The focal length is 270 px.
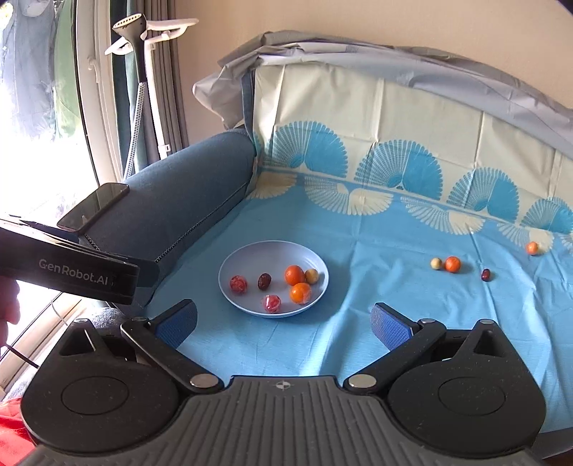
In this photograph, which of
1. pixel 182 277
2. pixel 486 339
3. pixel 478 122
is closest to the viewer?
pixel 486 339

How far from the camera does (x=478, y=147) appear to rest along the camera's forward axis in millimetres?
599

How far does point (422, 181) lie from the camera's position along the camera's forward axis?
2.303 feet

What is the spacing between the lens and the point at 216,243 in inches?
22.21

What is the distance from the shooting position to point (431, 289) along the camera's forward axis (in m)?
0.456

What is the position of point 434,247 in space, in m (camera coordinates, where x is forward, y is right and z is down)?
(0.557, 0.348, 0.015)

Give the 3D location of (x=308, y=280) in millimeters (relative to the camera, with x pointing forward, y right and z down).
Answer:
(471, 41, 70)

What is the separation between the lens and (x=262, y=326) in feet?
1.322

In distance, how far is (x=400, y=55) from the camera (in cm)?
58.7

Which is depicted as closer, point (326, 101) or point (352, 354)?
point (352, 354)

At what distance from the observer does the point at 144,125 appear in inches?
34.80

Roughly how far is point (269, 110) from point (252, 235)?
0.424 meters

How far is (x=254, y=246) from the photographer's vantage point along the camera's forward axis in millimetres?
535

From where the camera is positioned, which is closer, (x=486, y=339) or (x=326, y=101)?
(x=486, y=339)

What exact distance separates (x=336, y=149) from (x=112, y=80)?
90.4 cm

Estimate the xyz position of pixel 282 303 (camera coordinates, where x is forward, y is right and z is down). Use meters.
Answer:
(0.434, -0.005, 0.103)

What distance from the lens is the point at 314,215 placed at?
679mm

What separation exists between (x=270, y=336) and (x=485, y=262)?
1.677ft

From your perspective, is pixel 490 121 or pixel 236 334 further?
pixel 490 121

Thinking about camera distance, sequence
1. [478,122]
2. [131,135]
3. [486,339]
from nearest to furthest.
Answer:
[486,339] < [478,122] < [131,135]

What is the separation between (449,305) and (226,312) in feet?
1.307

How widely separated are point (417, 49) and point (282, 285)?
821mm

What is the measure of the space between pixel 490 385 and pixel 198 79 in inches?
49.04
